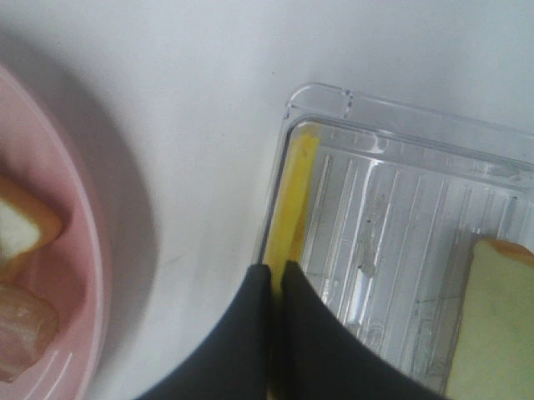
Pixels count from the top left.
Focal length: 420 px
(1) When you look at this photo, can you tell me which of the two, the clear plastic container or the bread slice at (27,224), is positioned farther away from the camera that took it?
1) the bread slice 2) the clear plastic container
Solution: 2)
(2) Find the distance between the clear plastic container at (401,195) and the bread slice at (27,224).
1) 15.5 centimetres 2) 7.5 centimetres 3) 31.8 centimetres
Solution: 1)
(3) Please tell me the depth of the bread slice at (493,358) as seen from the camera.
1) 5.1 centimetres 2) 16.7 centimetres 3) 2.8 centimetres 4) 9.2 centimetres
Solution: 2)
